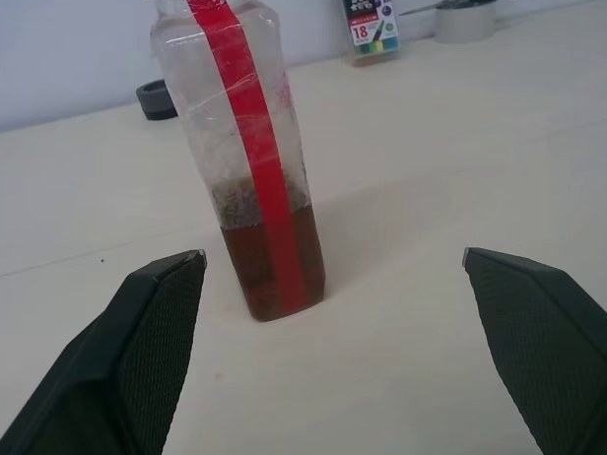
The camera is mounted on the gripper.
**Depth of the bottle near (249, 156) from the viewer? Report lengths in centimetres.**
16.5 cm.

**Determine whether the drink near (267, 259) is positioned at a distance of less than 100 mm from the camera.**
No.

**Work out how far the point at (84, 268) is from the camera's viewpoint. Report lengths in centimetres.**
Its depth is about 26.8 cm.

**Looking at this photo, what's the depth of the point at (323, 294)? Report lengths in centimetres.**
Looks like 20.7 cm.

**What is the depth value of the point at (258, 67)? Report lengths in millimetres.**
About 150 mm from the camera.

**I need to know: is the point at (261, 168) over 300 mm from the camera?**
No.

